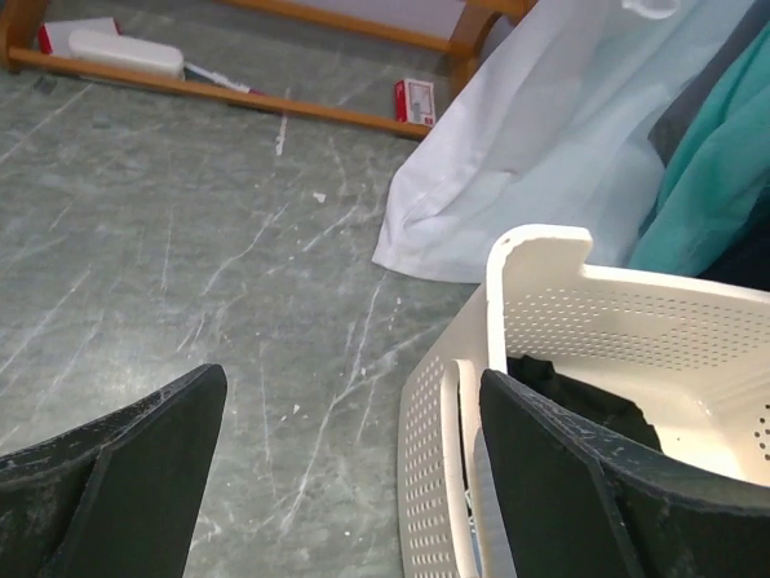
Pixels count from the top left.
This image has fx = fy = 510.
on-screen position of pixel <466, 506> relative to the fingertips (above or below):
below
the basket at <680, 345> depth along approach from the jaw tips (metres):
0.174
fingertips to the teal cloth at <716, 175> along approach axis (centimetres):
28.7
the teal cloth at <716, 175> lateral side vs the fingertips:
right
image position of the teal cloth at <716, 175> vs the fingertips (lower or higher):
higher
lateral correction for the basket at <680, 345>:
right
